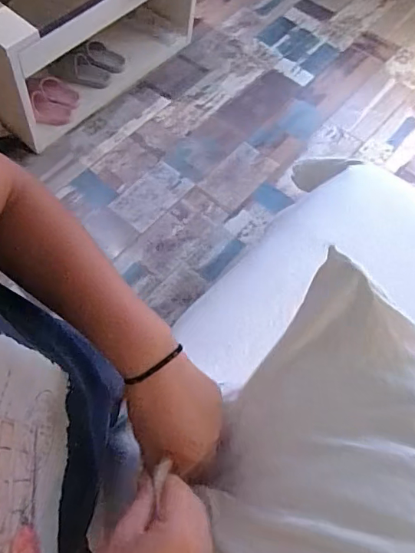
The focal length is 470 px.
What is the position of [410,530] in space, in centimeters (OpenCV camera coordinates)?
(13.5, 17.0, 36.3)

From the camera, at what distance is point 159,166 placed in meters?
1.531

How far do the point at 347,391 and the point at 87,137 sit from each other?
1320 millimetres

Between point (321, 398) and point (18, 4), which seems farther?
point (18, 4)

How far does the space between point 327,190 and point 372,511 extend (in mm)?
877

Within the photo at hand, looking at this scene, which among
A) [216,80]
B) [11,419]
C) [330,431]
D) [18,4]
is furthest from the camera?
[216,80]

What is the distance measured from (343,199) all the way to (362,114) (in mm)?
742

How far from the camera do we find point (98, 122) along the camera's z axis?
1.519 metres

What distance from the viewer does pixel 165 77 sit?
5.314ft

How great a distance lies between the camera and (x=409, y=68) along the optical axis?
1.844 metres

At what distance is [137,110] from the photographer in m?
1.574

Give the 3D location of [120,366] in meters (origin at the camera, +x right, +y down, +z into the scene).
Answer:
(-0.075, 0.073, 0.398)

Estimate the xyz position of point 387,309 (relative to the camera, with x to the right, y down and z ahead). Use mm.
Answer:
(147, 24, 419)

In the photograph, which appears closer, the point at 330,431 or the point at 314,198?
the point at 330,431

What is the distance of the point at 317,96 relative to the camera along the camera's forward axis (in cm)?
173.3

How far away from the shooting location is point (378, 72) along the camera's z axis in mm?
1822

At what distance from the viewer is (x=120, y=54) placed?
5.121ft

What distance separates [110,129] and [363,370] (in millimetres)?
1328

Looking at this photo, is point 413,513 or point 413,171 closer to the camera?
point 413,513

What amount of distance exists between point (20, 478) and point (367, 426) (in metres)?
0.269

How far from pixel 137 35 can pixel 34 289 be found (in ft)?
4.872

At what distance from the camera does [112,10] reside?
129.1 centimetres

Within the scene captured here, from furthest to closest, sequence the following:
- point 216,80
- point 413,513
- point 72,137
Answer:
1. point 216,80
2. point 72,137
3. point 413,513
